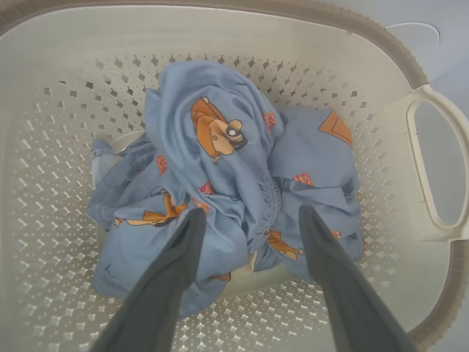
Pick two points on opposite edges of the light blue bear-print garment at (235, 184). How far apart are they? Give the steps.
Physical size ≈ 21.3 cm
Edge pixels: (91, 197), (356, 174)
Apparent size = √((356 - 91)² + (197 - 174)²) = 266 px
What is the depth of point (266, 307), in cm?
19.6
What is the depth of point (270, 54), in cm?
18.7
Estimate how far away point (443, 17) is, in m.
0.190
